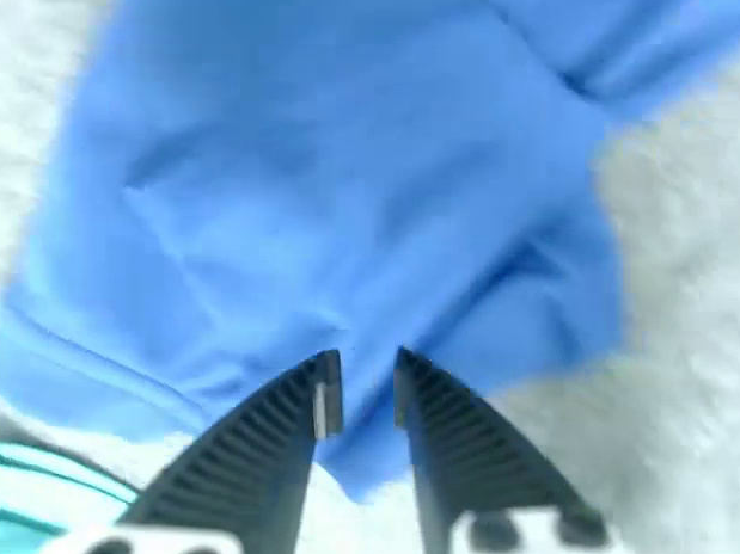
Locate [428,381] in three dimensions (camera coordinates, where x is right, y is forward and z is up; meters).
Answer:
(0.013, 0.119, -0.023)

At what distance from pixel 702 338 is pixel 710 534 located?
0.08 meters

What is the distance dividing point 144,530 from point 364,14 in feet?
0.38

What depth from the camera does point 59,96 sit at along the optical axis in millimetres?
145

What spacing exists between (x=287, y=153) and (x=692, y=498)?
0.18m

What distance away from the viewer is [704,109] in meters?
0.14

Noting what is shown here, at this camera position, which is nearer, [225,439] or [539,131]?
[225,439]

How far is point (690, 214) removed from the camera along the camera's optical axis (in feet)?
0.49

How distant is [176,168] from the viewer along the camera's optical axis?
0.15m

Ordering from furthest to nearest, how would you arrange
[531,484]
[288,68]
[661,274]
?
1. [661,274]
2. [288,68]
3. [531,484]

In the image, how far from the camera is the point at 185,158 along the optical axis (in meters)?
0.15

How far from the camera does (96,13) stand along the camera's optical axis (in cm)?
13.6

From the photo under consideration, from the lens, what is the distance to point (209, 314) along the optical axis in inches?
6.42

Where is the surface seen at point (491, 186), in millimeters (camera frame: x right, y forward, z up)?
(33, 147, 25)

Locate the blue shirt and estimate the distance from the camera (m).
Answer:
(352, 202), 0.147 m

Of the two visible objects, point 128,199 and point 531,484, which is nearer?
point 531,484

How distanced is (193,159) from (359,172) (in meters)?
0.04

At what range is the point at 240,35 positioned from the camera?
133mm
